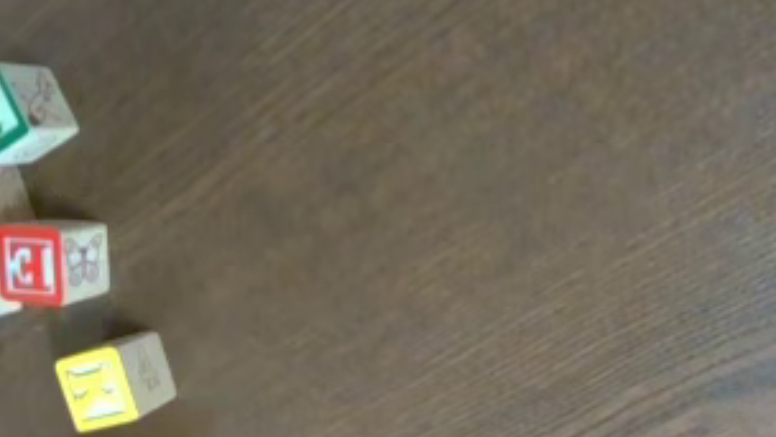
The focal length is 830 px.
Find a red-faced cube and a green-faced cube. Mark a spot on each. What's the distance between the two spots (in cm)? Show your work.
Red-faced cube: at (47, 251), depth: about 32.1 cm
Green-faced cube: at (8, 108), depth: about 31.5 cm
Difference across the image: about 5.6 cm
Depth difference = 32.1 - 31.5 = 0.6 cm
Straight-line distance = sqrt(difference across the image^2 + depth difference^2) = sqrt(5.6^2 + 0.6^2) = 5.6 cm
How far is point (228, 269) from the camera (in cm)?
33.7
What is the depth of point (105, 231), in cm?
34.8
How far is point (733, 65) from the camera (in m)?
0.27
